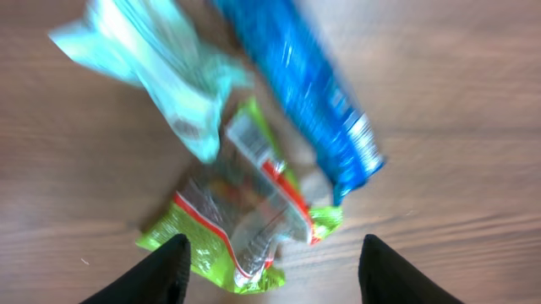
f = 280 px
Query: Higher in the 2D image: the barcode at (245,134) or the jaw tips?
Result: In the 2D image, the barcode at (245,134) appears higher than the jaw tips.
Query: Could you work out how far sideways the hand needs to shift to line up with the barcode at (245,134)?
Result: I'd say 1.9cm left.
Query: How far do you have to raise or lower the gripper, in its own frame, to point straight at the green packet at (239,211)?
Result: Move 5.5cm down.
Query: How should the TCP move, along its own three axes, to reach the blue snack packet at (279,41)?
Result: Head 0.5cm right, 5.9cm up and 11.1cm forward.
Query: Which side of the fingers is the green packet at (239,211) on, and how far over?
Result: That's 2.3cm left.
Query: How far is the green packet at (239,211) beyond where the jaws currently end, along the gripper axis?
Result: I'd say 9.1cm.
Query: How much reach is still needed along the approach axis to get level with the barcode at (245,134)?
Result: Roughly 12.0cm.
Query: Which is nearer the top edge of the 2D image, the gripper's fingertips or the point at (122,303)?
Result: The gripper's fingertips are closer to the top edge than the point at (122,303).
